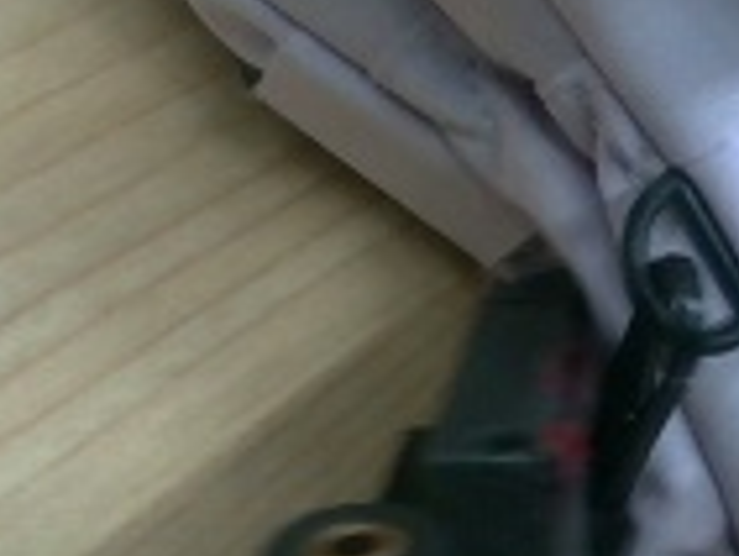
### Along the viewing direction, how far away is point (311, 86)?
Roughly 10.1 centimeters from the viewpoint.

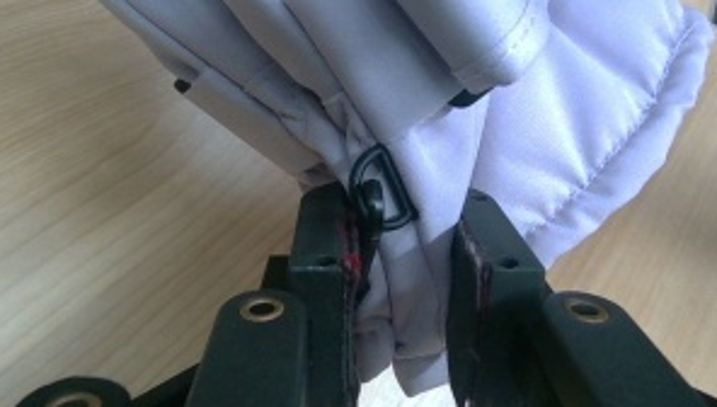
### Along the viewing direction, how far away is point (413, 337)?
Roughly 9.7 centimeters from the viewpoint.

